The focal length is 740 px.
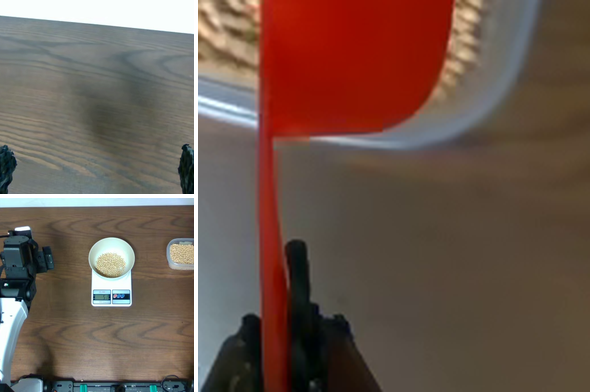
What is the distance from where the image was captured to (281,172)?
0.32 m

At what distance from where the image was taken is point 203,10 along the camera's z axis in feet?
0.82

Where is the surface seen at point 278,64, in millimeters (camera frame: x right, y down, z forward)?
(-16, -19, 103)

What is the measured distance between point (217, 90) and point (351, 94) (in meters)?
0.15

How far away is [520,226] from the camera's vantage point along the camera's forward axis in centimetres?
33.8

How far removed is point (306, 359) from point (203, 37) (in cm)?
19.3

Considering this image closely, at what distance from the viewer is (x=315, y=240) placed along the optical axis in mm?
327

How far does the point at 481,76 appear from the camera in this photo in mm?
255

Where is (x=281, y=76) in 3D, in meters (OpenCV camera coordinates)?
(-0.016, -0.017, 0.104)

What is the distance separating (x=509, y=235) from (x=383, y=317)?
65 mm

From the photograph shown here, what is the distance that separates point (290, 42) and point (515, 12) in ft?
0.54

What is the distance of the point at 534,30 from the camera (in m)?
0.32

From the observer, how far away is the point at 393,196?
328 mm

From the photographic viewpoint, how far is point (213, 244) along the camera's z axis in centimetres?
32.1

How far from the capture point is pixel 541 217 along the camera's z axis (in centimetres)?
33.9

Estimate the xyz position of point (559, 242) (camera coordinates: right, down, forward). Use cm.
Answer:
(7.0, 1.9, 34.2)
